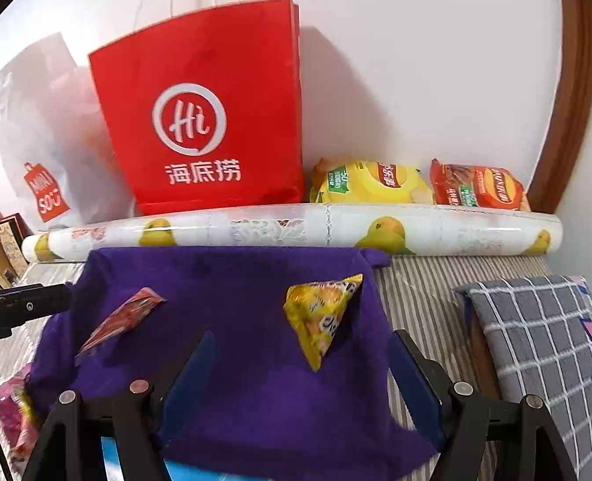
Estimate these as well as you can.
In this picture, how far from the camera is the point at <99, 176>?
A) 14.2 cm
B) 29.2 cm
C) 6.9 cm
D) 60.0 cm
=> B)
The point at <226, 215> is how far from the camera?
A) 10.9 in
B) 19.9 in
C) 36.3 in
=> A)
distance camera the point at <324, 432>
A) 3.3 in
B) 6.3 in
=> B)
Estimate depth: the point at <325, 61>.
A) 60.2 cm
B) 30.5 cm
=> B)
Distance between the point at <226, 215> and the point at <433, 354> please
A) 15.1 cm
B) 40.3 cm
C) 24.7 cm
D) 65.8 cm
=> C)
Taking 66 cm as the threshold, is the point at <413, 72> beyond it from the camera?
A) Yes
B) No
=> B)
